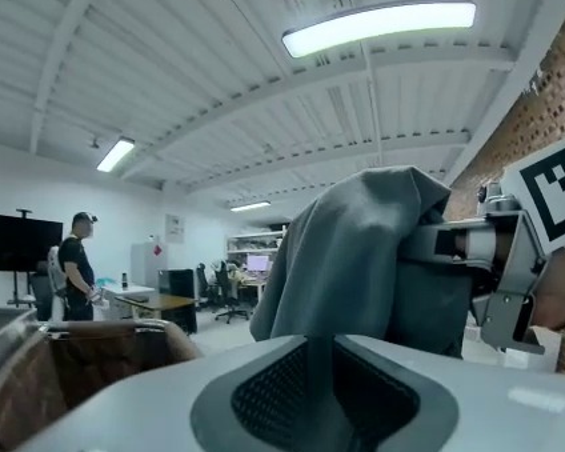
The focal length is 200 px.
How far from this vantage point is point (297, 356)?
8.2cm

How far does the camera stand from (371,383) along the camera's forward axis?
0.199 feet

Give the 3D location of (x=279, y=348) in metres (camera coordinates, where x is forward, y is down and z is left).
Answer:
(0.078, 0.053, 0.003)

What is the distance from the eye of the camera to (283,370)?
0.073 metres

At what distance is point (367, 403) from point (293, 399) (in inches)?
1.37

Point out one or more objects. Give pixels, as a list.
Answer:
- garment (347, 244)

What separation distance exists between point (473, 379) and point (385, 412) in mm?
35

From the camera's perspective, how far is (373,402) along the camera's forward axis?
5.8 cm

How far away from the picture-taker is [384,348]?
6.8 cm

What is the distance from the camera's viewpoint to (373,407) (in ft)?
0.188

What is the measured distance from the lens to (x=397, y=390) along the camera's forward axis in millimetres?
47

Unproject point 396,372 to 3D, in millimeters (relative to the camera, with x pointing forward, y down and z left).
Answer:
(51, 50, -37)

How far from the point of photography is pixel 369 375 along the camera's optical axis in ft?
0.203
